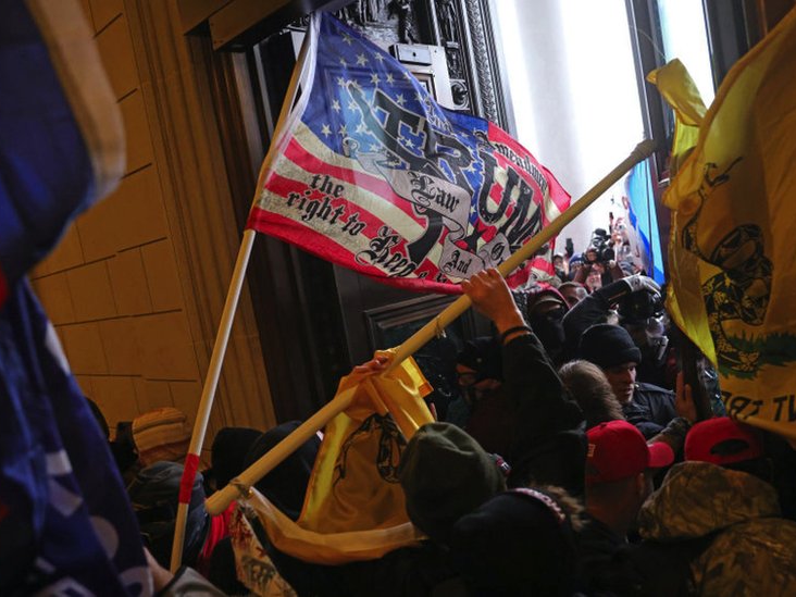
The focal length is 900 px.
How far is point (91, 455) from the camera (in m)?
1.45
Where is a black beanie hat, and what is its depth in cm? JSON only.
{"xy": [446, 477], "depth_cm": 212.6}
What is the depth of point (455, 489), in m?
2.12
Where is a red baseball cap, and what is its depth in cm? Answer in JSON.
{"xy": [621, 452], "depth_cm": 260.3}
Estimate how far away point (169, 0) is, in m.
4.03
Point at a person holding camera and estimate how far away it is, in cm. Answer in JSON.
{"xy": [624, 353], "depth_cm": 358.1}
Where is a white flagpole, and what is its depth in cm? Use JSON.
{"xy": [234, 291], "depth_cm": 290.6}
